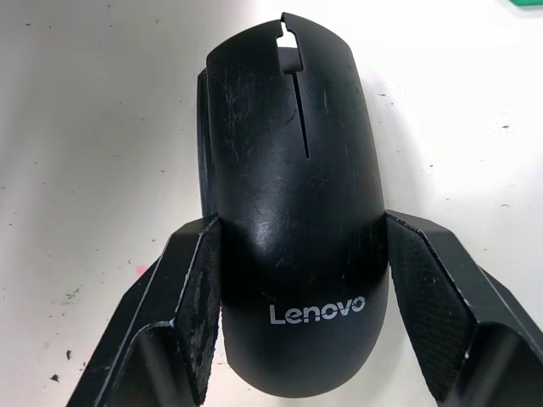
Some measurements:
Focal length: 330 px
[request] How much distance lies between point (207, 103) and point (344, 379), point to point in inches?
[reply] ~3.8 in
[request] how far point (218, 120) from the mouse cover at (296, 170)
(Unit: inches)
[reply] ~1.2 in
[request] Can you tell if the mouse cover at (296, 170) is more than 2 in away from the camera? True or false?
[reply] true
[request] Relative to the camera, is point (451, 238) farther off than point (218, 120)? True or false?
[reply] false
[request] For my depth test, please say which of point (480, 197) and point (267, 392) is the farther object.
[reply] point (480, 197)
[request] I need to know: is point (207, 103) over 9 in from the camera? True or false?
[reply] false
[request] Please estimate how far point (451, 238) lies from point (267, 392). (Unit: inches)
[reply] ~2.6 in
